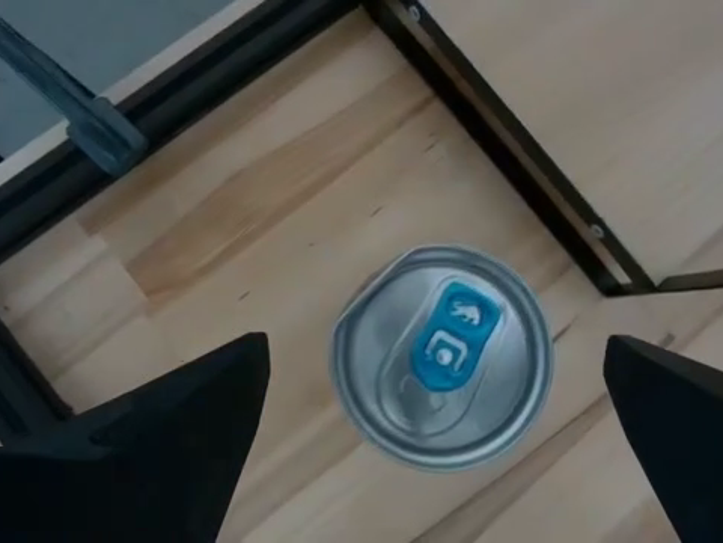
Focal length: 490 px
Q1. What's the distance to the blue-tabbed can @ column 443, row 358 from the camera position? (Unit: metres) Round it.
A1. 0.11 metres

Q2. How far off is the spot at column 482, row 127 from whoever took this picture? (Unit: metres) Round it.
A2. 0.25 metres

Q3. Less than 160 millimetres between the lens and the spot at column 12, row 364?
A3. No

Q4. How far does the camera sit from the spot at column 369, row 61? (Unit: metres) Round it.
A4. 0.26 metres

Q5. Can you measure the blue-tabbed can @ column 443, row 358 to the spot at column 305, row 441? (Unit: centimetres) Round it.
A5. 15 centimetres

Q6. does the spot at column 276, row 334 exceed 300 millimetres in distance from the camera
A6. No

